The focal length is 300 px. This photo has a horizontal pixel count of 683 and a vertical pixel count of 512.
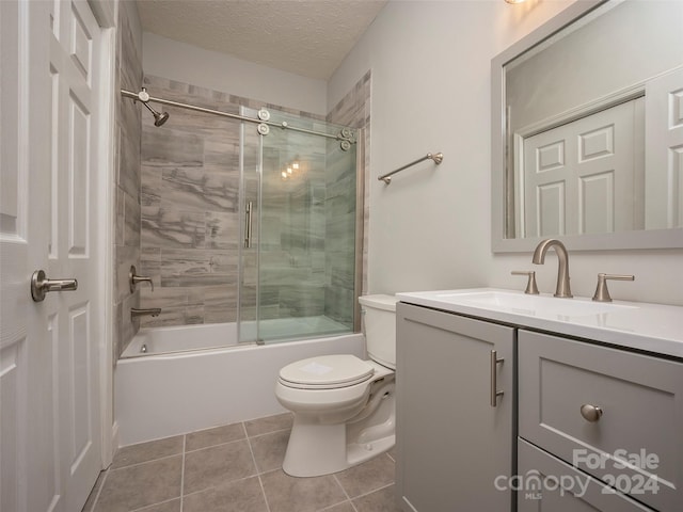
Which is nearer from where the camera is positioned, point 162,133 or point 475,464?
point 475,464

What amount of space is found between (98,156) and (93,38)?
0.47 metres

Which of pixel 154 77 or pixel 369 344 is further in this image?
pixel 154 77

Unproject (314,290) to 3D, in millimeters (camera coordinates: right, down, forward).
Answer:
(-200, 255, 2193)

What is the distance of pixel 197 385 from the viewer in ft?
5.44

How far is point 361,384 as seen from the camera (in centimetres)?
134

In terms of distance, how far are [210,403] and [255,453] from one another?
412 millimetres

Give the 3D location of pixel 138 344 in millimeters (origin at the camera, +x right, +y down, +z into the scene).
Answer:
(-1308, 566, 1917)

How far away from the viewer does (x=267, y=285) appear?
1991mm

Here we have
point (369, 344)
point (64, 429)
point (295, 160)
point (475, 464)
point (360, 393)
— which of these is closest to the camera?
point (475, 464)

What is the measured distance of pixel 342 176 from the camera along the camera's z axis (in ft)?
7.39

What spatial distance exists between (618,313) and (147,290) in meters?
2.70

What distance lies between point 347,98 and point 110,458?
2.76 metres

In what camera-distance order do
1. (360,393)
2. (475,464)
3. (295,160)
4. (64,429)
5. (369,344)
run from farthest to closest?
1. (295,160)
2. (369,344)
3. (360,393)
4. (64,429)
5. (475,464)

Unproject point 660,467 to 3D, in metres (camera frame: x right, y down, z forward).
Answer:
(0.49, 0.32, 0.46)

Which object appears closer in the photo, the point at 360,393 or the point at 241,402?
the point at 360,393

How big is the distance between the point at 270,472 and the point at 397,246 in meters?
1.33

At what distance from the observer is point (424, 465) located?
3.04 feet

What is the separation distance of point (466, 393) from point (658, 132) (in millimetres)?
894

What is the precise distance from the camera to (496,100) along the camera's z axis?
1.25 metres

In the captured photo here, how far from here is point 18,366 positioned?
0.66 m

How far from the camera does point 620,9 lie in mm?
909

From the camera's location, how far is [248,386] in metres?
1.78
